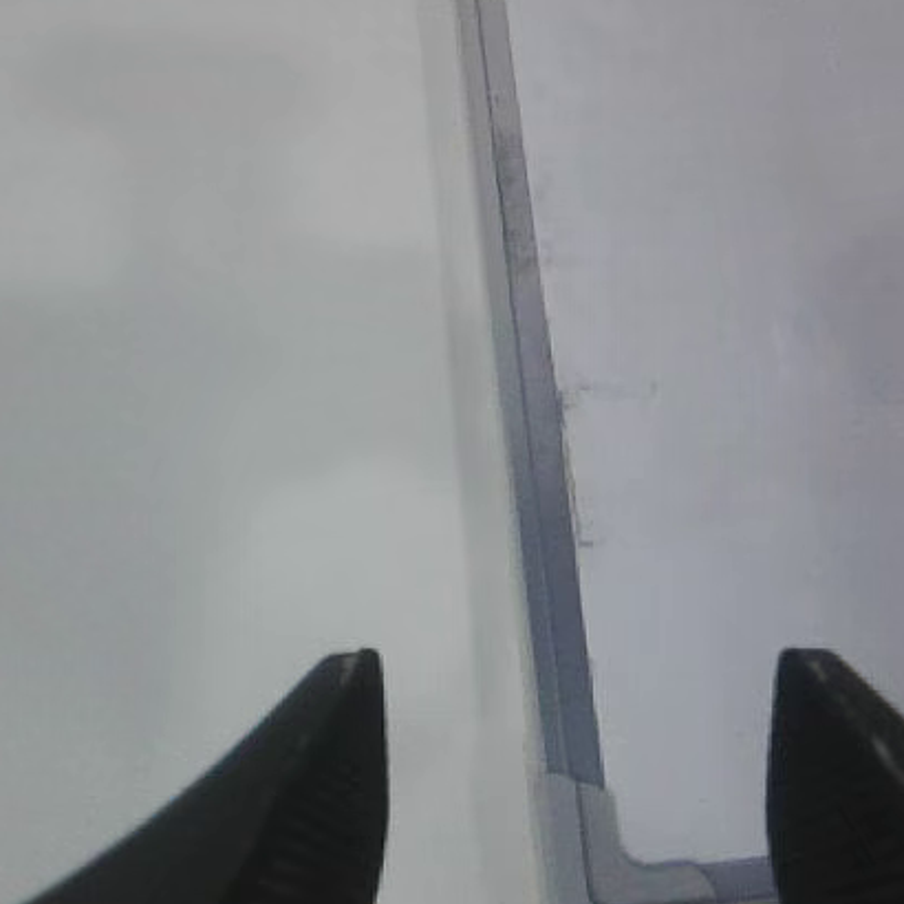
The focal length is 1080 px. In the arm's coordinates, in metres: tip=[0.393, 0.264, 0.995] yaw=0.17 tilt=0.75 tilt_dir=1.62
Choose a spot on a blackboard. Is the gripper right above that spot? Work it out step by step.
Blackboard: at (845, 217)
Spot straight below the gripper: (484, 816)
Error right in the image ~ 0.124 m
Error up in the image ~ 0.208 m
Image right, in the arm's axes = (cos(yaw), sin(yaw)) = (cos(0.17), sin(0.17)) = (0.986, 0.169)
Image up, in the arm's axes = (-sin(yaw), cos(yaw)) = (-0.169, 0.986)
Move = error right * image right + error up * image up = 0.124 * (0.986, 0.169) + 0.208 * (-0.169, 0.986) = (0.087, 0.226) m
Target = tip + move = (0.393, 0.264) + (0.087, 0.226) = (0.480, 0.490) m
Distance to move = sqrt(0.087**2 + 0.226**2) = 0.242 m
Lined up (within 0.02 m)? 0.242 >= 0.02, so no
